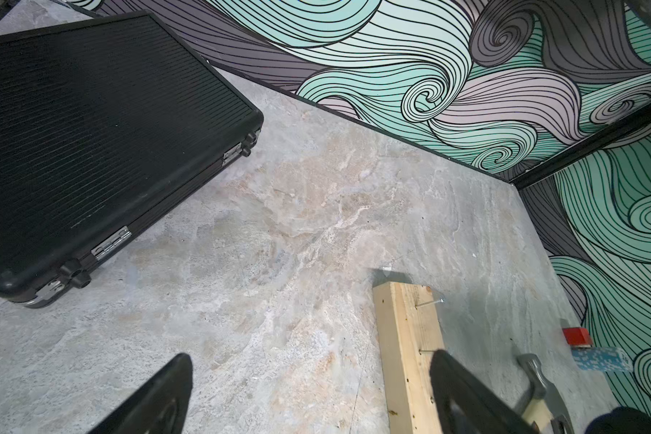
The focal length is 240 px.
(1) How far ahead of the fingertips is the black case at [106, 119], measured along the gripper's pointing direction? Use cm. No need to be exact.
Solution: 20 centimetres.
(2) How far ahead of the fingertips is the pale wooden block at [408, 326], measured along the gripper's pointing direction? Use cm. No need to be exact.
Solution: 16 centimetres.
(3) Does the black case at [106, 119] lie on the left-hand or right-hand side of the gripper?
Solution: Left.
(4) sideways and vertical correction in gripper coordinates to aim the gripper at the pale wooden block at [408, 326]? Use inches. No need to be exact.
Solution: 5 inches to the right, 7 inches down.
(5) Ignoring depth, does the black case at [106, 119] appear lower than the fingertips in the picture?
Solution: No.
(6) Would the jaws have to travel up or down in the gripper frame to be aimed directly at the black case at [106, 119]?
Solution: Up.
